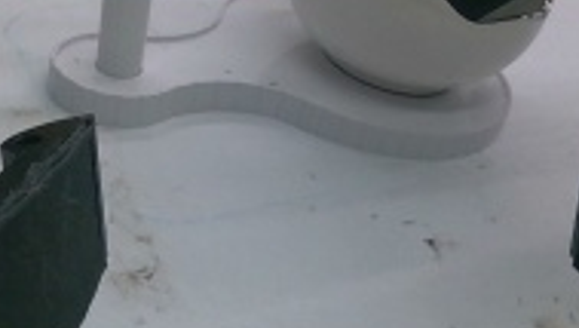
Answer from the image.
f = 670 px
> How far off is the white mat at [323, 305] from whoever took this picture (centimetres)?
Depth: 22.8 cm.
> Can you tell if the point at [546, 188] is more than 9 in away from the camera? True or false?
true
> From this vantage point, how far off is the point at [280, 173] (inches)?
The camera is 11.2 in from the point at [280, 173].
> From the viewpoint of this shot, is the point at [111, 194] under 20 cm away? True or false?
false
